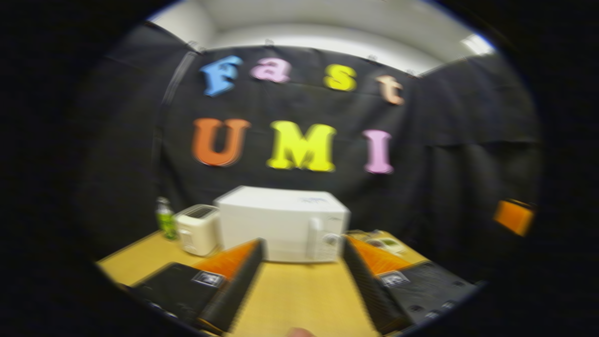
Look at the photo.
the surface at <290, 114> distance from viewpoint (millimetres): 840
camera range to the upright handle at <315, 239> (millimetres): 421
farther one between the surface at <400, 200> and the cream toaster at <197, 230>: surface at <400, 200>
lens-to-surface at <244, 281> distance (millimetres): 78
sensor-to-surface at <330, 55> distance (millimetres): 831
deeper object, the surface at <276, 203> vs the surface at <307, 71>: surface at <307, 71>
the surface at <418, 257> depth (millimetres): 419
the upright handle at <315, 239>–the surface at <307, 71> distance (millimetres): 991
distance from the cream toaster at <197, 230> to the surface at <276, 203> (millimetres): 273
